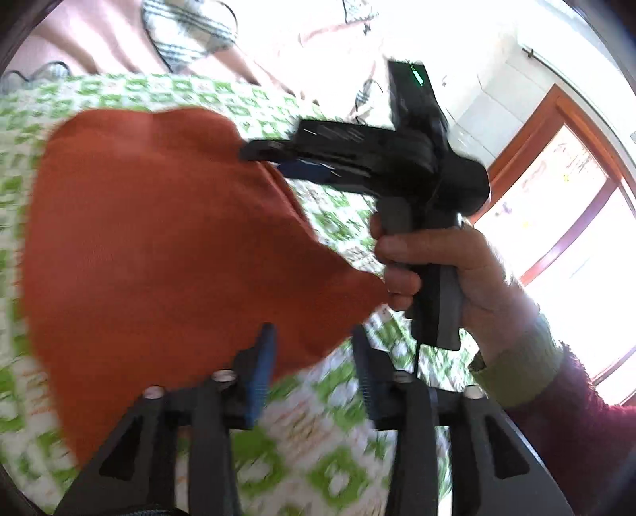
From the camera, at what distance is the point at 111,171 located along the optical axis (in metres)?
0.142

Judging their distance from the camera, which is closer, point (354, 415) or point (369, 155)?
point (369, 155)

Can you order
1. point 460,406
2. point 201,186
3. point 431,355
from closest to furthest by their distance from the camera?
point 460,406
point 201,186
point 431,355

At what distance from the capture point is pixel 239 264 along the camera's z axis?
0.173 m

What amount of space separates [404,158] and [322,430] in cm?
17.9

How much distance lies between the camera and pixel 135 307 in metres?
0.121

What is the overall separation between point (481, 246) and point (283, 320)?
143 mm

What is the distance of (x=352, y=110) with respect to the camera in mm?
605

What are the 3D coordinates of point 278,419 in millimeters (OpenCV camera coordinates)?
(-23, 102, 139)

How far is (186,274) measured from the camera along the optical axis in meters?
0.150

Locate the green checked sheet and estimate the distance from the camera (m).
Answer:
(301, 428), 0.141 m

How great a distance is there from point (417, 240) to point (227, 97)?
1.266 feet

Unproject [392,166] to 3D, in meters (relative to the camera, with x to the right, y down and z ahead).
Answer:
(0.044, -0.055, 0.123)

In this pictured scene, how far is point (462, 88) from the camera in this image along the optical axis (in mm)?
1031

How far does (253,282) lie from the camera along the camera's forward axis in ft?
0.565

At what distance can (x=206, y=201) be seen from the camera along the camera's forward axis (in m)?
0.179

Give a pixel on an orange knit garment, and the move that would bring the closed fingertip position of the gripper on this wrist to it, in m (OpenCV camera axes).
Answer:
(158, 237), offset (-0.108, -0.055, 0.017)

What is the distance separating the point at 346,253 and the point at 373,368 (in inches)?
7.73

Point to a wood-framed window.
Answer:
[557, 206]

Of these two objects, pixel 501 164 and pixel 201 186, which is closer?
pixel 201 186
